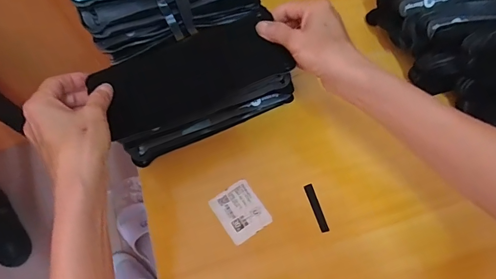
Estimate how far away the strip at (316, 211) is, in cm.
41.1
